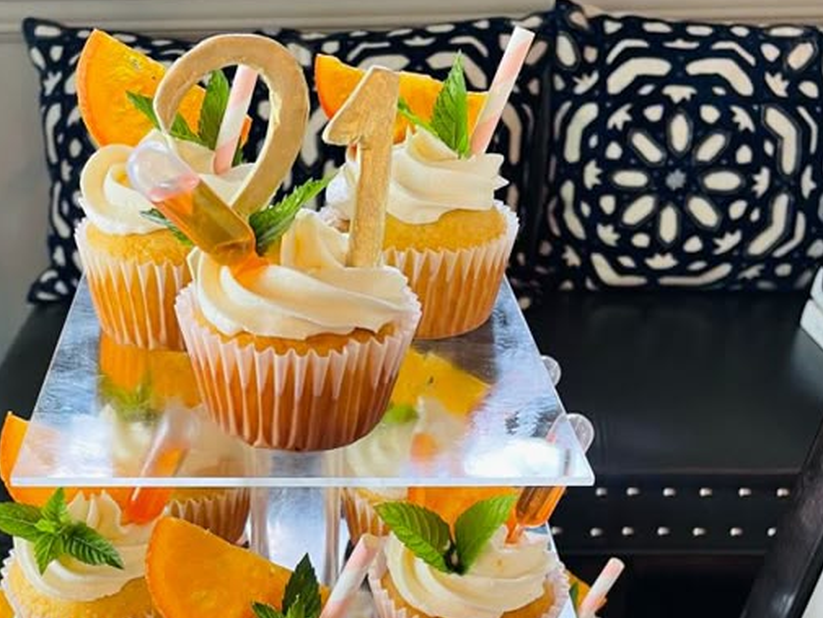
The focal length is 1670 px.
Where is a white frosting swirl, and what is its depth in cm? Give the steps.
Location: (300, 287)
Endpoints: (194, 291), (406, 286)
Size in pixels = √((406 - 194)² + (291 - 286)²) = 212 px
Real size ≈ 6.4 cm
Depth = focal length · real size / size in pixels = 1670 · 6.4 / 212 = 50.4 cm
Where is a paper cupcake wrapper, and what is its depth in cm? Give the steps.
Location: (295, 382)
Endpoints: (198, 380), (393, 385)
Size in pixels = √((393 - 198)² + (385 - 380)²) = 195 px
Real size ≈ 6.1 cm
Depth = focal length · real size / size in pixels = 1670 · 6.1 / 195 = 52.2 cm
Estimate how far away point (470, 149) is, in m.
0.575
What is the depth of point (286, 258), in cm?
50.8
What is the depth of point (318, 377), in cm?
51.3
